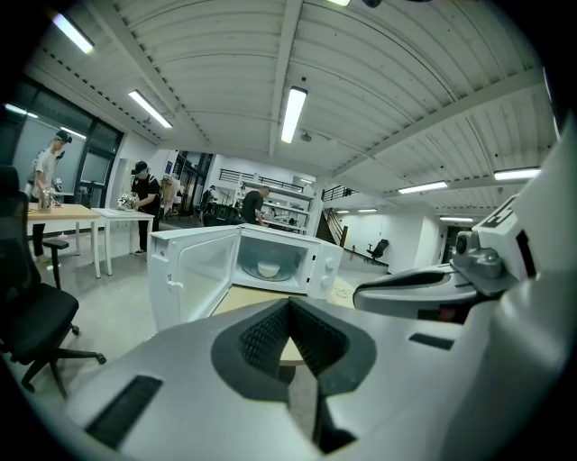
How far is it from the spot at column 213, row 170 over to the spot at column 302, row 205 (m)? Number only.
3.77
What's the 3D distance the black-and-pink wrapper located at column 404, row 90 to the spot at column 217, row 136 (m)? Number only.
not visible
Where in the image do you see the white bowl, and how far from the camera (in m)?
column 268, row 269, 0.59 metres
